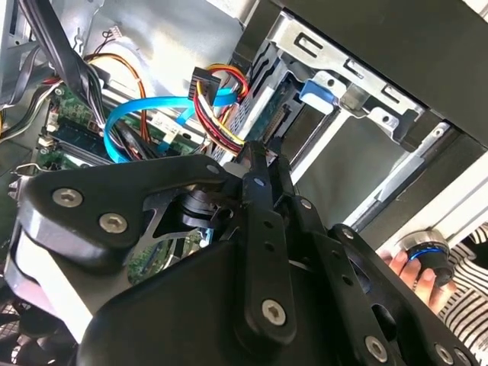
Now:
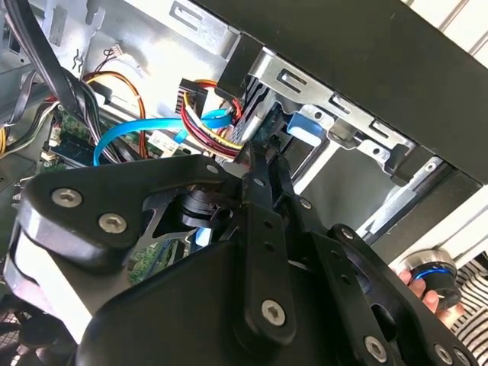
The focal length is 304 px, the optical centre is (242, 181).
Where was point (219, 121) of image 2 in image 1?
[224, 100]
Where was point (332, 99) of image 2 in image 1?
[347, 64]
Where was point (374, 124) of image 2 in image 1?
[386, 89]
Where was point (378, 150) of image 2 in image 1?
[387, 118]
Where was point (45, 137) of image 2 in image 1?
[41, 123]
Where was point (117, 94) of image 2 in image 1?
[116, 78]
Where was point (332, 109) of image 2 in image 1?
[346, 74]
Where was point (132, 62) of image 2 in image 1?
[131, 45]
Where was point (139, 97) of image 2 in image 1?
[140, 80]
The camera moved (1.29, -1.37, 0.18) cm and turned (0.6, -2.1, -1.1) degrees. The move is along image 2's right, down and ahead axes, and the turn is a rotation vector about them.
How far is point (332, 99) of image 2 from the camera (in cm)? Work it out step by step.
Same point in image 1: (347, 64)
Lens distortion: small
Corrected for the turn = (347, 64) rotated by (-0.6, 2.1, 1.1) degrees = (361, 68)
Disparity in y = 68 - 99 = -31 px
Pixels from centre = 68 - 181 = -113 px
Depth = (focal length * move down - pixels from centre * move ahead) / disparity = (304 * (-1.37) - (-113) * 0.18) / (-31) = (-416.48 - (-20.34)) / (-31) = -396.14 / (-31) = 12.8 cm
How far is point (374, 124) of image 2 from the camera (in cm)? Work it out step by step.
Same point in image 1: (386, 89)
Lens distortion: small
Corrected for the turn = (386, 89) rotated by (-0.6, 2.1, 1.1) degrees = (401, 94)
Disparity in y = 94 - 124 = -30 px
Pixels from centre = 94 - 181 = -87 px
Depth = (focal length * move down - pixels from centre * move ahead) / disparity = (304 * (-1.37) - (-87) * 0.18) / (-30) = (-416.48 - (-15.66)) / (-30) = -400.82 / (-30) = 13.4 cm
